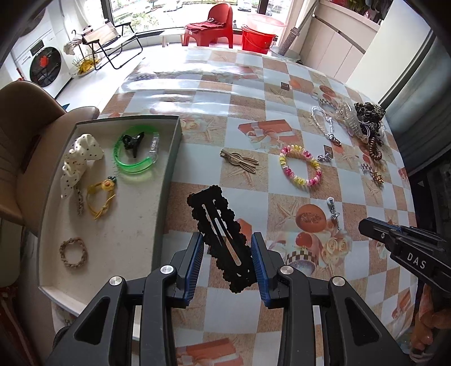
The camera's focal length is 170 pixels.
[request] If a tool must reach the black scalloped snap hair clip at (218, 212) from the side not facing the small silver charm at (331, 202), is that left or right, from the camera's view? Format: JSON
[reply] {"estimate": "left"}
[request] If the black scalloped snap hair clip at (218, 212) were stacked directly on top of the small silver charm at (331, 202), which way would the black scalloped snap hair clip at (218, 212) have to shift sideways in the image: right or left? Format: JSON
[reply] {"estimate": "right"}
